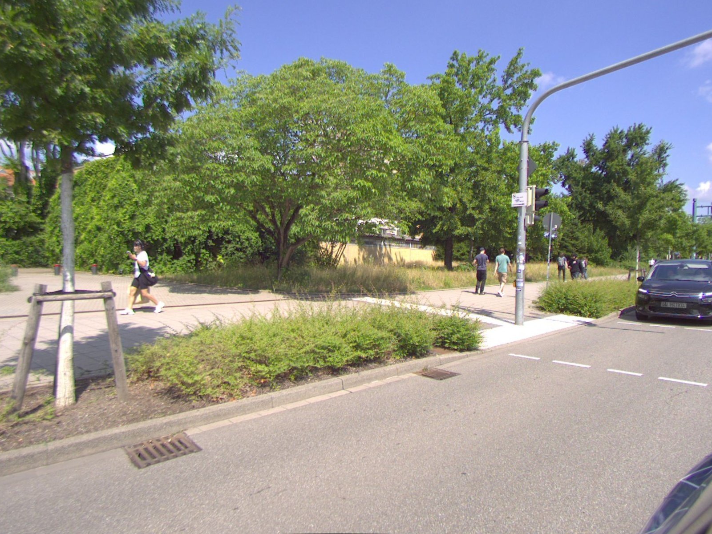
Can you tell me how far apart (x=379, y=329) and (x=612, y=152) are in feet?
195

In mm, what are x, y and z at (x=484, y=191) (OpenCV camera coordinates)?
(7195, -4110, 25129)

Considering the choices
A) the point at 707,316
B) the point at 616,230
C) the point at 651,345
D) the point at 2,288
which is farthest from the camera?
the point at 616,230

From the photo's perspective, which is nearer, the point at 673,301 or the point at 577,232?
the point at 673,301

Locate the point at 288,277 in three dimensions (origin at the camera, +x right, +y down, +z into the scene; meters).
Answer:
(-2.58, 0.36, 16.68)

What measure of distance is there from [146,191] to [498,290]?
1407 centimetres

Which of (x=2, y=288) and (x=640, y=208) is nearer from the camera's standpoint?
(x=2, y=288)

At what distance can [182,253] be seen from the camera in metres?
21.4

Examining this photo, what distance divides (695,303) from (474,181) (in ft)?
53.6

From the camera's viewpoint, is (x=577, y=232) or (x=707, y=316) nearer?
(x=707, y=316)

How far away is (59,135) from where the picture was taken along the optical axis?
11.4 ft

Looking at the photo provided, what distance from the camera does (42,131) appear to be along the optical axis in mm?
3873

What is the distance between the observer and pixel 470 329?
299 inches

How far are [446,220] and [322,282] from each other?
11.6 meters

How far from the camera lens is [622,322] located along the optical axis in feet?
37.5

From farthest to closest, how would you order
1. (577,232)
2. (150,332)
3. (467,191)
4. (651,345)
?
(577,232) > (467,191) > (651,345) > (150,332)

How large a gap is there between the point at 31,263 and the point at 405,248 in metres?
29.8

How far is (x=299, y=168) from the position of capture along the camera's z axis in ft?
42.8

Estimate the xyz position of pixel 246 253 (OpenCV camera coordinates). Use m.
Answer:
(-5.64, -0.67, 22.44)

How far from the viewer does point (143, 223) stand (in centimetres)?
1963

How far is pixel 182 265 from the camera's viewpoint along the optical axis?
2129 centimetres

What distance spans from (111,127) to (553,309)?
12.4m

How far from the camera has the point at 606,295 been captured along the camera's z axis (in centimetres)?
1267
